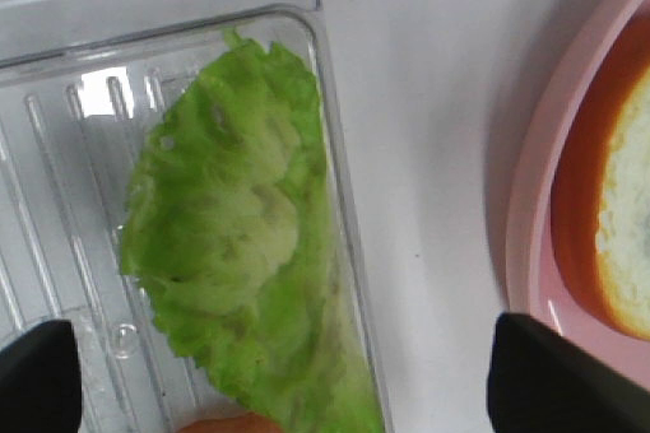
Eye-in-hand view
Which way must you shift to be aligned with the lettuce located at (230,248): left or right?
The lettuce located at (230,248)? left.
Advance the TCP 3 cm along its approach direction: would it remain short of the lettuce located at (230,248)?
Yes.
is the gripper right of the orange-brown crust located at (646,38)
No.
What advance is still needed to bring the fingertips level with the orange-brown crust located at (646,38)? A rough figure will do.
About 7 cm, forward only.
